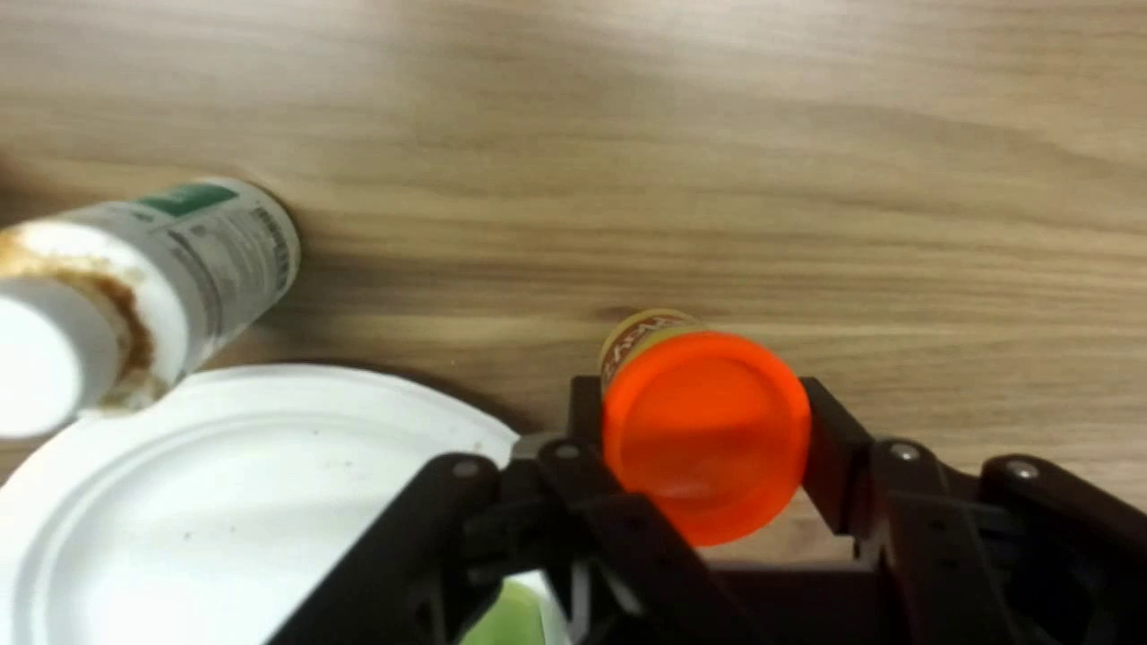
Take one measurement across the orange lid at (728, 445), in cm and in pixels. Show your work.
Actual size ≈ 5.1 cm
Endpoints: (630, 362), (791, 498)
Size in the image = √((791 − 630)² + (498 − 362)²) = 211 px
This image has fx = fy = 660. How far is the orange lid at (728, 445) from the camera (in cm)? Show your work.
Depth = focal length × actual size / size in the image = 660 × 5.1 / 211 = 16.0 cm
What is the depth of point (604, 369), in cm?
19.2
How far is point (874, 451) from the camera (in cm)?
12.5
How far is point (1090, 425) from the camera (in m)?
0.249
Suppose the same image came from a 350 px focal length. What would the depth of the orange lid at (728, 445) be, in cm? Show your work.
Depth = focal length × actual size / size in the image = 350 × 5.1 / 211 = 8.5 cm
